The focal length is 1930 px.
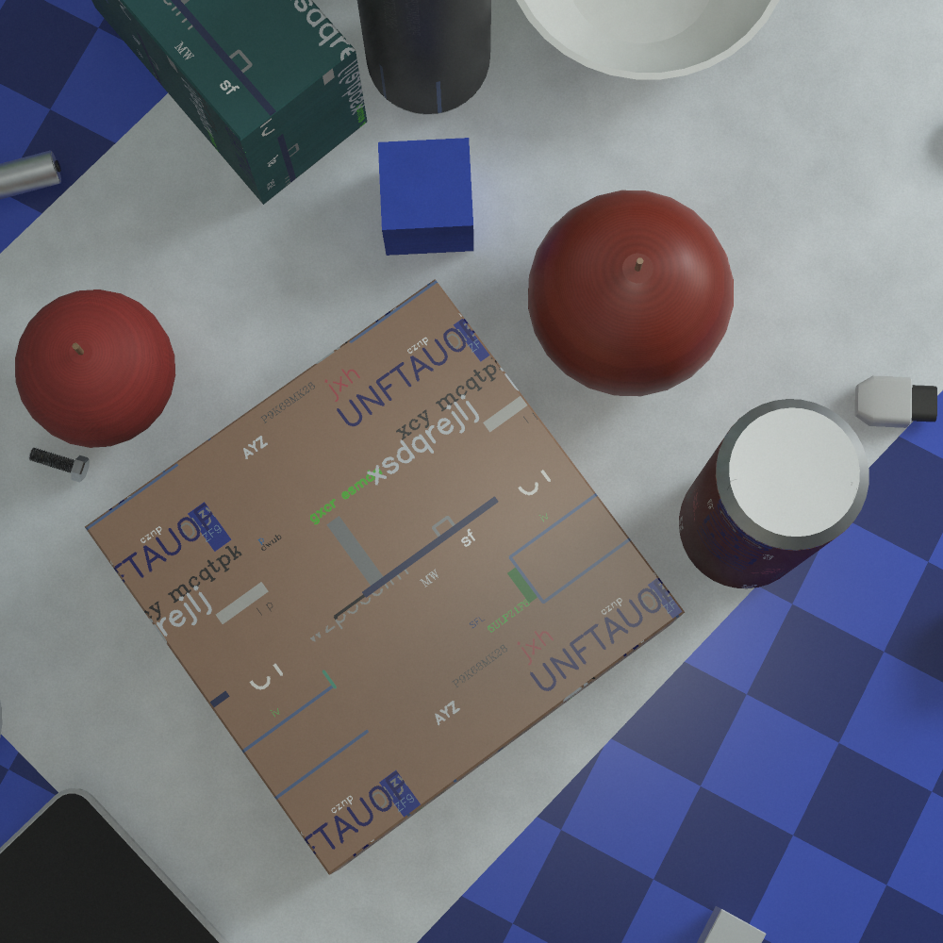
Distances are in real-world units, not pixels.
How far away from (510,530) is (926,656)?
185mm

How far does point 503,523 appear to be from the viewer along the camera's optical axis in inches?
29.08

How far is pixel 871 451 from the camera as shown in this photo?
801mm

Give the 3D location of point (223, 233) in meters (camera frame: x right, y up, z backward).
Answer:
(-0.105, 0.101, -0.818)

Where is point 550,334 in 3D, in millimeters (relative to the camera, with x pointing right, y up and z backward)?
(31, 54, -756)

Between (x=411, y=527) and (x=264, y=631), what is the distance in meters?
0.07

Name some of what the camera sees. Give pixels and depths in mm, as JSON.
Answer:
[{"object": "block", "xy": [426, 196], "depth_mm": 782}, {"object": "box", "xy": [384, 575], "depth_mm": 735}]

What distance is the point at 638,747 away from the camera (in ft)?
2.57

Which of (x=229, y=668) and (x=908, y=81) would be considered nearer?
(x=229, y=668)

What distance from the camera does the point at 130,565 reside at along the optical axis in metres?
0.74

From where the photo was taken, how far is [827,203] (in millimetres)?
819

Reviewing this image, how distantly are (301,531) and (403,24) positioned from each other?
19.6 centimetres

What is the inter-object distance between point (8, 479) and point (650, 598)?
0.892 ft

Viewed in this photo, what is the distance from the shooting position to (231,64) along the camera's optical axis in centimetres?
74.4

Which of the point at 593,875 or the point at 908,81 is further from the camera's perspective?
the point at 908,81

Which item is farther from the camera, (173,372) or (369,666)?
(173,372)

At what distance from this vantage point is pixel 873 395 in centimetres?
79.4

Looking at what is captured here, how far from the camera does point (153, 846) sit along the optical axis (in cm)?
77.6
